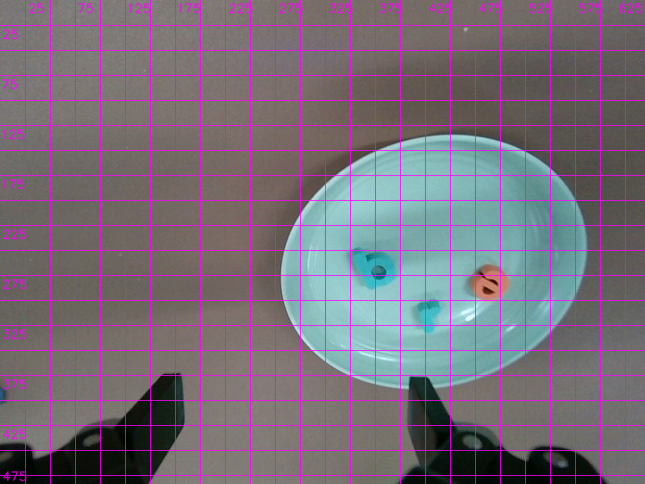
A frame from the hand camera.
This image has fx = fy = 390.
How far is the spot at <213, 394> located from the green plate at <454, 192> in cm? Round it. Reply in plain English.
The green plate at <454, 192> lies at a distance from the spot at <213, 394> of about 28 centimeters.
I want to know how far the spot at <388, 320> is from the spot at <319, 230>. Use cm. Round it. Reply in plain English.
Between the spot at <388, 320> and the spot at <319, 230>, the distance is 10 centimeters.
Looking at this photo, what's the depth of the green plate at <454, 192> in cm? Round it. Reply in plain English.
In this image, the depth of the green plate at <454, 192> is roughly 25 centimeters.
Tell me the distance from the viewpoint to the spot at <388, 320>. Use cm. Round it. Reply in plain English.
The spot at <388, 320> has a depth from the camera of 30 centimeters.
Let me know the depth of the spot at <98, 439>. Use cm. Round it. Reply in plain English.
From where the picture was taken, the spot at <98, 439> is about 11 centimeters away.
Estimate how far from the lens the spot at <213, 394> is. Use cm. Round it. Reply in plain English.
From the lens, the spot at <213, 394> is about 36 centimeters away.
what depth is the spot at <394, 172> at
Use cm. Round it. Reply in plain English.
The distance between the camera and the spot at <394, 172> comes out to 24 centimeters.
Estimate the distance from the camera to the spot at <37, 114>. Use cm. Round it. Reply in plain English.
Measured from the camera, the spot at <37, 114> is 24 centimeters away.
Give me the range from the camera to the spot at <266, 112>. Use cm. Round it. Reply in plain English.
From where the picture was taken, the spot at <266, 112> is about 23 centimeters away.
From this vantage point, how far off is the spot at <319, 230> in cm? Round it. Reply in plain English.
The z-distance from the camera to the spot at <319, 230> is 26 centimeters.
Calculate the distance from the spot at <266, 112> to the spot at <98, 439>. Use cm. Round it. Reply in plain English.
The Euclidean distance from the spot at <266, 112> to the spot at <98, 439> measures 19 centimeters.
